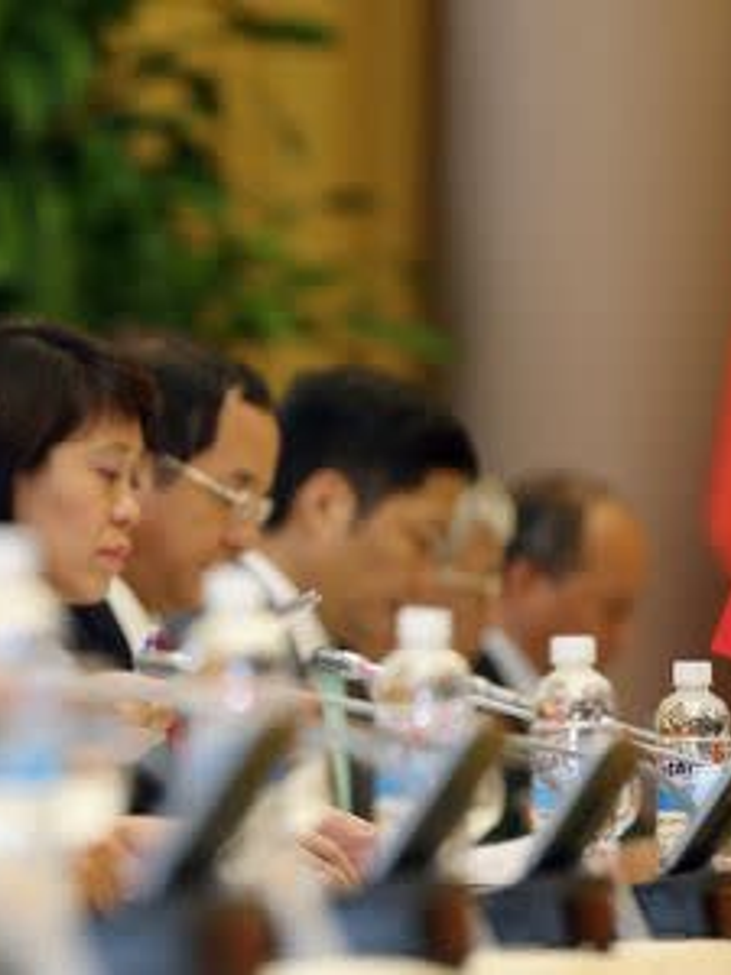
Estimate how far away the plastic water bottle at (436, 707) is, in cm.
714.1
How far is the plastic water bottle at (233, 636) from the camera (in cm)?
539.5
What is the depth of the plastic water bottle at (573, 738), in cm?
893.0
